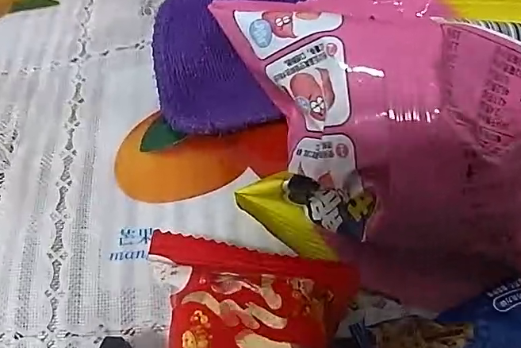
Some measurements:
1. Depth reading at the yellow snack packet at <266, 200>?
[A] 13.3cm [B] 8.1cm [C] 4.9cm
A
